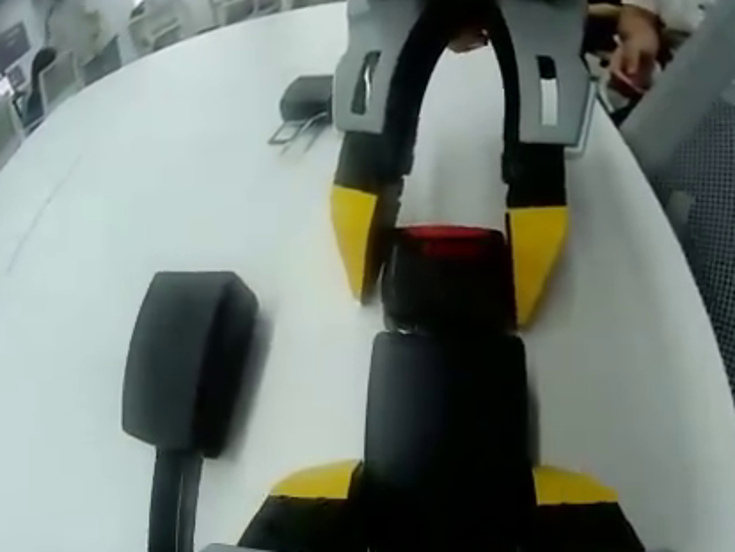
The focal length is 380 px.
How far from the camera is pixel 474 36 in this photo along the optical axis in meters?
0.156

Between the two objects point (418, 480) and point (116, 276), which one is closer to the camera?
point (418, 480)

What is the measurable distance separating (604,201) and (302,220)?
6.92 inches

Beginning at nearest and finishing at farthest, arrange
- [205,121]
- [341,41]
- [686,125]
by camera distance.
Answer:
1. [686,125]
2. [205,121]
3. [341,41]

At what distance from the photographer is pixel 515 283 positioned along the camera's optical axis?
13.8 cm

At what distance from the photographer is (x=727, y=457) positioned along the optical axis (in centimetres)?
9.1

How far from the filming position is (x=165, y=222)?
226 millimetres

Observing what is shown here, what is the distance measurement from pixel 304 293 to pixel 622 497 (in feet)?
0.530

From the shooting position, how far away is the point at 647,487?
9.7cm

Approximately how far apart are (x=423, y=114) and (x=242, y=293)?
0.624 ft

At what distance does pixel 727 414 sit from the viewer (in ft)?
0.333

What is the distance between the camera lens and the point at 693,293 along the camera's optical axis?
14.2cm

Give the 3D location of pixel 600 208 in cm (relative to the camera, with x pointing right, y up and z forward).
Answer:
(13.3, 4.1, 18.4)

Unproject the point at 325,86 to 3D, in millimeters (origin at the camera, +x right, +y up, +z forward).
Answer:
(-36, 142, 257)

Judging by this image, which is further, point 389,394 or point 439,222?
point 439,222

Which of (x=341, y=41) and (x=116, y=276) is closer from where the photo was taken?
(x=116, y=276)

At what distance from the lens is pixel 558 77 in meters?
0.113

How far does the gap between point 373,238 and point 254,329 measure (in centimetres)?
6.8

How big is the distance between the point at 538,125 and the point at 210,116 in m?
0.307

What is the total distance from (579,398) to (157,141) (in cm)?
38.7

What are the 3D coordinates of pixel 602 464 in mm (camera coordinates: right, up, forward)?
(85, -71, 107)

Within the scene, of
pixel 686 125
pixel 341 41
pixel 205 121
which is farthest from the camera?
pixel 341 41

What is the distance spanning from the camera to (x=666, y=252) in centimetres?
15.9
